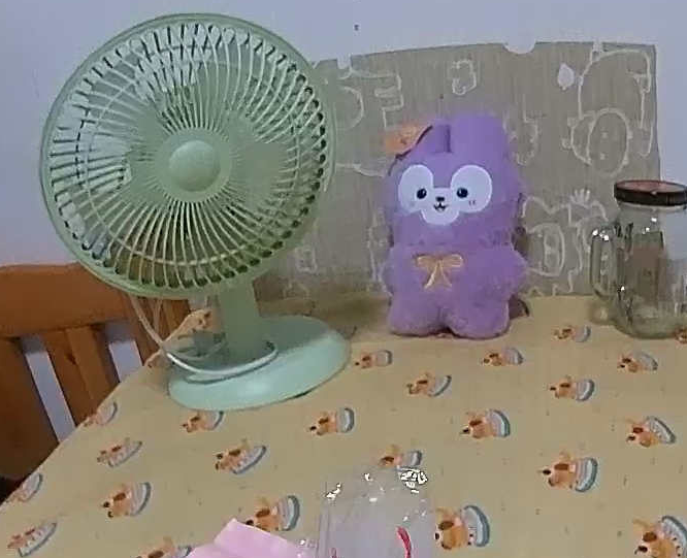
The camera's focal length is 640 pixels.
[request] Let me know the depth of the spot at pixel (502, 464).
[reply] approx. 15.4 in
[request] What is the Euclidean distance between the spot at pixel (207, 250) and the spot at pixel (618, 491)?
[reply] approx. 12.8 in
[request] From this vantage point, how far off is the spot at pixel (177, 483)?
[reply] approx. 16.9 in
